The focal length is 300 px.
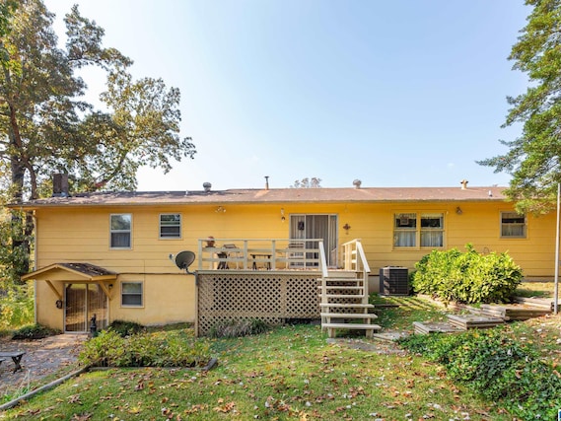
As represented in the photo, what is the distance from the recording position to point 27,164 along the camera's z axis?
14795 millimetres

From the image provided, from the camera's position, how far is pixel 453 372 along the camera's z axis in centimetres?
407

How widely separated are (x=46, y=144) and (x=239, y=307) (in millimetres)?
12994

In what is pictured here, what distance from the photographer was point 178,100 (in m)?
19.1

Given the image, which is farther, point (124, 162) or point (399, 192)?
point (124, 162)

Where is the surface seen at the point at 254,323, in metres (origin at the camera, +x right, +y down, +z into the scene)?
(-0.69, 3.01, 7.84)

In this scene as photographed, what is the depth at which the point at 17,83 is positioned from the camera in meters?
12.3

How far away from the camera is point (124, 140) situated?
59.1 feet

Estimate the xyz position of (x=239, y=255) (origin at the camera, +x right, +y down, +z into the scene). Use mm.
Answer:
(-1408, 1534, 9975)

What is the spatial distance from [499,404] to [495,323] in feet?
10.4

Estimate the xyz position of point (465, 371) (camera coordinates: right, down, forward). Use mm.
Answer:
(2431, 2112, 3955)

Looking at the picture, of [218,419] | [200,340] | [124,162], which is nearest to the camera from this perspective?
[218,419]

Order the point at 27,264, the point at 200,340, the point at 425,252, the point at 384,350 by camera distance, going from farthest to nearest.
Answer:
the point at 27,264
the point at 425,252
the point at 200,340
the point at 384,350

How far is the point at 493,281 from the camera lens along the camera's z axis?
279 inches

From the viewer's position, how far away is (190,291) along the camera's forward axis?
10304mm

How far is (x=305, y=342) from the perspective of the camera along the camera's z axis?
6.12 metres

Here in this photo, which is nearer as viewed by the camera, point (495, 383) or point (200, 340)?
point (495, 383)

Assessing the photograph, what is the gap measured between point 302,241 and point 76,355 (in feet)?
22.6

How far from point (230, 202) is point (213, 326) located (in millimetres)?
3966

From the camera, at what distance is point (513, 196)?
8.57 m

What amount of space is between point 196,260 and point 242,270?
2810mm

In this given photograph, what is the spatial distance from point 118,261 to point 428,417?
10.4 meters

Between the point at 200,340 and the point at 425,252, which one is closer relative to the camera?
the point at 200,340
